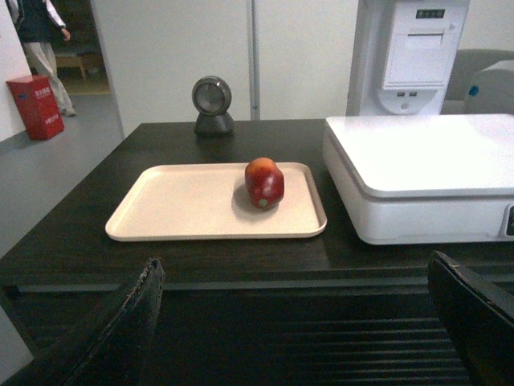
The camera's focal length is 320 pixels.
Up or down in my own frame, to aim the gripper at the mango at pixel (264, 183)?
The gripper should go down.
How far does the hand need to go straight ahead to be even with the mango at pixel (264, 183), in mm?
334 mm or so.
